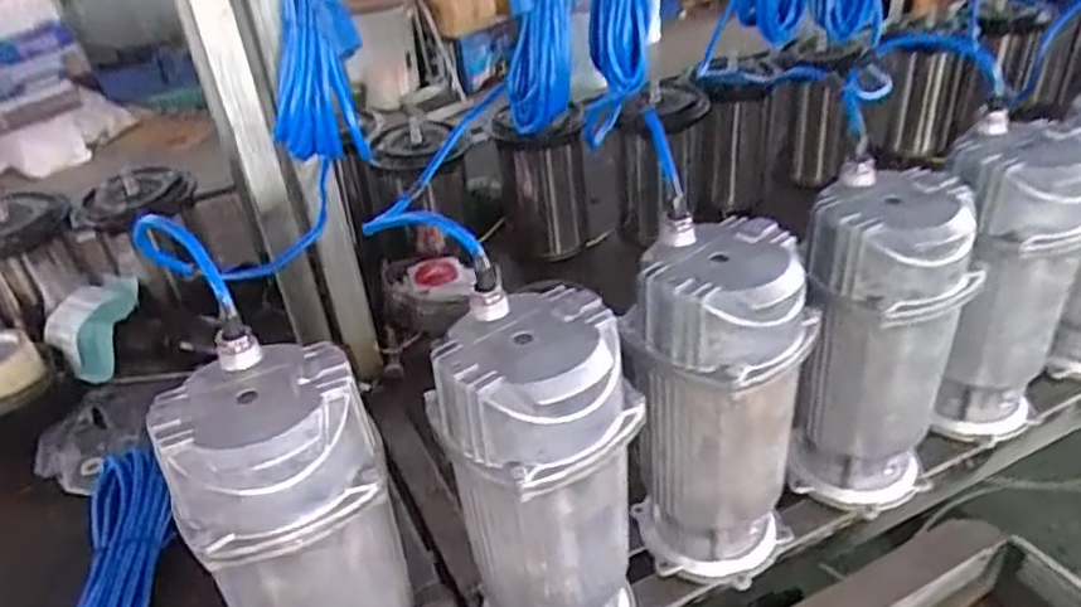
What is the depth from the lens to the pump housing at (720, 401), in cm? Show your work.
Edges: (729, 217), (729, 582)
Physical size across the view ≈ 30.1 cm
Size in the image = 582 - 217 = 365 px
Focal length ≈ 820 px
Depth = focal length * physical size / size in the image = 820 * 30.1 / 365 = 67.6 cm
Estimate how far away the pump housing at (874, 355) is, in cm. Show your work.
Edges: (904, 171), (876, 512)
Physical size across the view ≈ 30.1 cm
Size in the image = sqrt((904 - 876)^2 + (512 - 171)^2) = 342 px
Depth = focal length * physical size / size in the image = 820 * 30.1 / 342 = 72.2 cm
